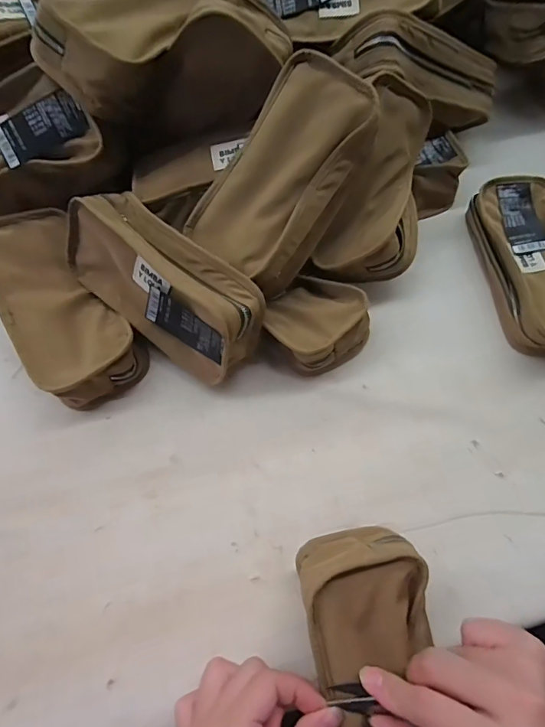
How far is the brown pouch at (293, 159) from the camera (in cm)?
37.5
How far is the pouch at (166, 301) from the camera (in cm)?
38.1
